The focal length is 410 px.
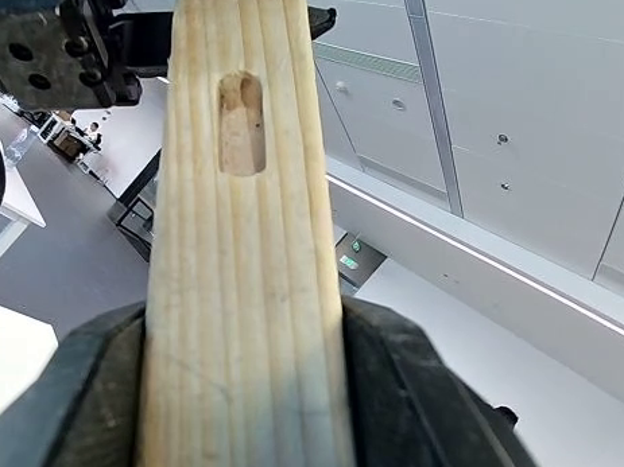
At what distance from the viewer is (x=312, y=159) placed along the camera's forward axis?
0.100 meters

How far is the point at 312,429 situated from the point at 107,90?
0.119 meters

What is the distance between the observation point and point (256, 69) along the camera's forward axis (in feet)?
0.359

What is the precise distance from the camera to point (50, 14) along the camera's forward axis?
101 mm

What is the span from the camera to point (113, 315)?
79mm

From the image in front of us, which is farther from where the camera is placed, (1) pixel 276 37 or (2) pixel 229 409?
(1) pixel 276 37

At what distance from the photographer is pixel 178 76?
0.350 ft

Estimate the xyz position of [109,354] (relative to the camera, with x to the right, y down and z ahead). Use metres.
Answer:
(-0.035, 0.021, 0.066)

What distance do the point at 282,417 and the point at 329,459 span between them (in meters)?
0.011

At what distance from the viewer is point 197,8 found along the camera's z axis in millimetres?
112

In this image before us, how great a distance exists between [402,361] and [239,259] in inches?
1.57

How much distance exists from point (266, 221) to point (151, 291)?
3.0 centimetres

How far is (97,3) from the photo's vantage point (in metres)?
0.123

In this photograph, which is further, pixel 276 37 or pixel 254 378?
pixel 276 37

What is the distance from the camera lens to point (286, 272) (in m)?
0.088

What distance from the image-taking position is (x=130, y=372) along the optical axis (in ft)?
0.236

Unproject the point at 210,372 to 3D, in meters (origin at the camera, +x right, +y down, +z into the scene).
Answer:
(-0.020, 0.027, 0.076)

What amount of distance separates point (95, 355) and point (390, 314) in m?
0.057

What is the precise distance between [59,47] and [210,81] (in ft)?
0.150

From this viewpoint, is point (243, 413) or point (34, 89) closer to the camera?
point (243, 413)

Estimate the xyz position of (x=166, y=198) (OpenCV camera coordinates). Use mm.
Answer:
(-35, -8, 94)
